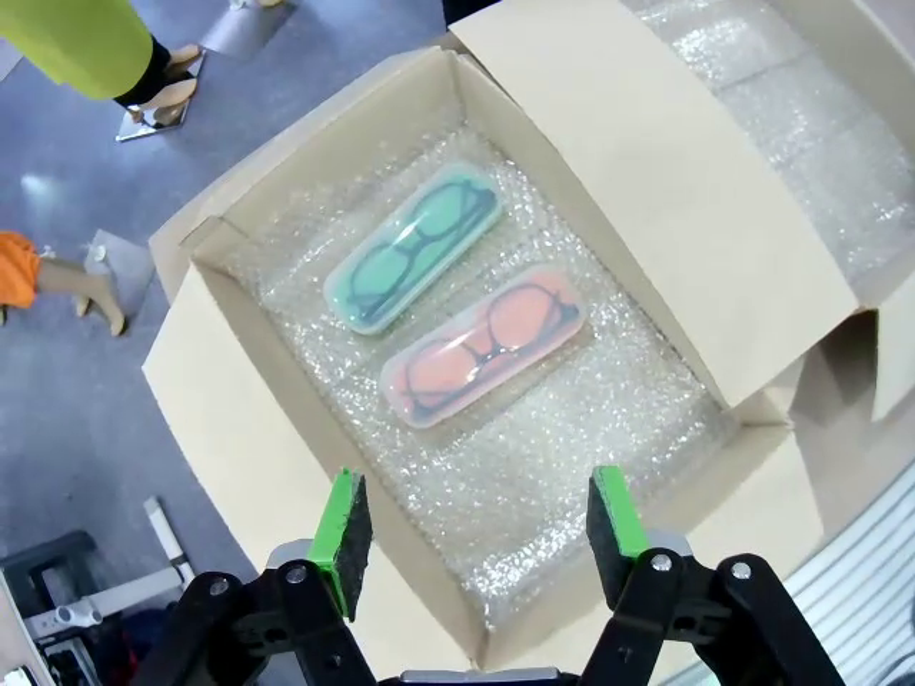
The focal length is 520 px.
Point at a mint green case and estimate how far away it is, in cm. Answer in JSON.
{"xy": [412, 247], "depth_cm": 43.0}
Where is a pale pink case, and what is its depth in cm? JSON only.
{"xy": [486, 345], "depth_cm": 41.3}
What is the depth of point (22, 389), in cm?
158.0
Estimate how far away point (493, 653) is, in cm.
35.9
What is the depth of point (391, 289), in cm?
42.8
